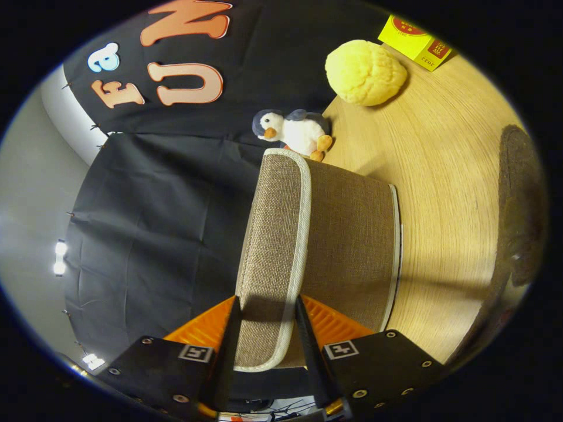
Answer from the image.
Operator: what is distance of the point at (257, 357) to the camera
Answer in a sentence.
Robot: As far as I can tell, the point at (257, 357) is 110 mm from the camera.
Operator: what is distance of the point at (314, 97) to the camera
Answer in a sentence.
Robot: As far as I can tell, the point at (314, 97) is 586 mm from the camera.
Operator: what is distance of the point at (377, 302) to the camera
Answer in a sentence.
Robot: As far as I can tell, the point at (377, 302) is 181 mm from the camera.
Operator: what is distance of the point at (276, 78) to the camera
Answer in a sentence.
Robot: As far as I can tell, the point at (276, 78) is 509 mm from the camera.
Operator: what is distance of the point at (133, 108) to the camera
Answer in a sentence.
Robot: As far as I can tell, the point at (133, 108) is 640 mm from the camera.
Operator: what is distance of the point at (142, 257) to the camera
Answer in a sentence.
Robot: As far as I can tell, the point at (142, 257) is 773 mm from the camera.
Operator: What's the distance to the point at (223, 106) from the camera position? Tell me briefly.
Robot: The depth at the point at (223, 106) is 702 mm.
